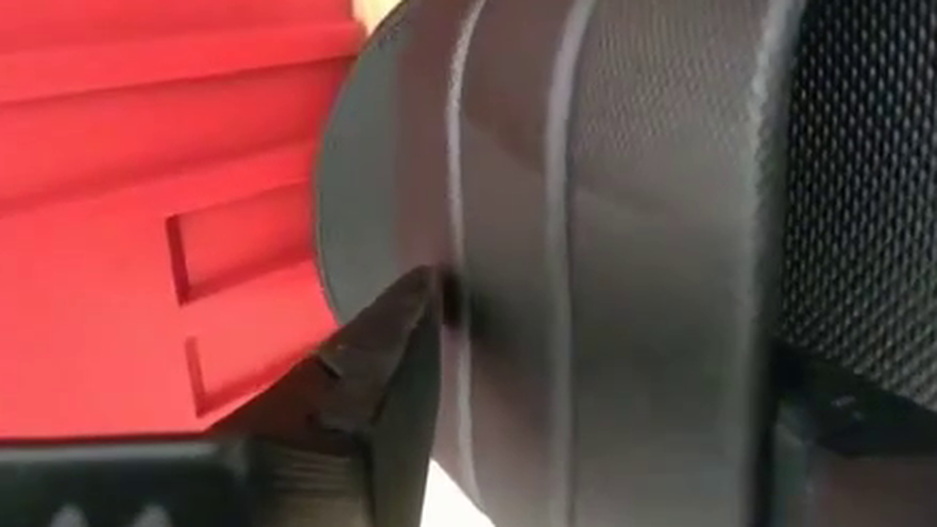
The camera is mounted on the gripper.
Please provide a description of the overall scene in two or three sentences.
A dark grey object with raised ridges and a finely textured surface fills much of the view at close range. Black gripper parts appear along the lower edge, and a bright red surface with rectangular recesses is visible on the left.
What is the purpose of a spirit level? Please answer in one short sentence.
A spirit level is used to check whether a surface is horizontal or vertical.
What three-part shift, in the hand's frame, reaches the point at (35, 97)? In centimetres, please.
9.5 centimeters to the left / 2.3 centimeters up / 3.4 centimeters forward
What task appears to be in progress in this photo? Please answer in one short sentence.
The gripper appears to be grasping or handling an object at close range.
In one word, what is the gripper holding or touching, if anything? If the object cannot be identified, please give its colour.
Grey
